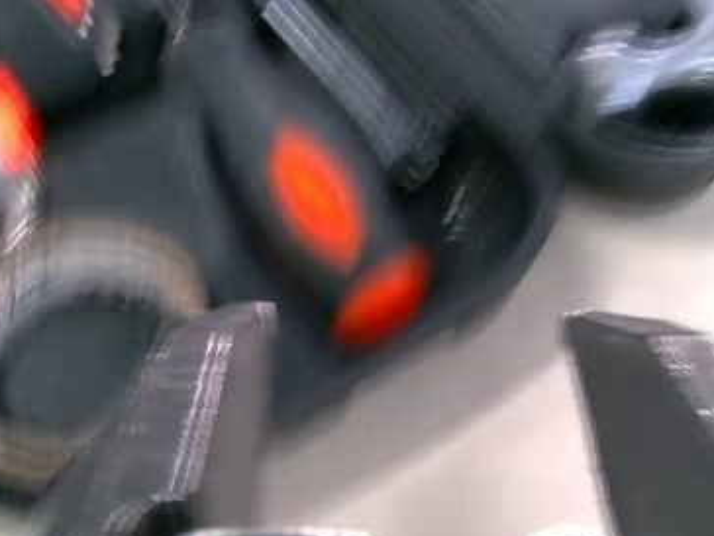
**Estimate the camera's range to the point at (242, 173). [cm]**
18.2 cm or so.

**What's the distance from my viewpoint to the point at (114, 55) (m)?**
0.201 m, roughly.

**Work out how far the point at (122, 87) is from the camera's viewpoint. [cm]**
It's roughly 20.3 cm from the lens.

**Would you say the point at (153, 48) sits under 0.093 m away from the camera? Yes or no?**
No

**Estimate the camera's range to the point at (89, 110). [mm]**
I'd say 199 mm.

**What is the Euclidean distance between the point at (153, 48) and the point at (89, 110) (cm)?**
They're about 2.3 cm apart.

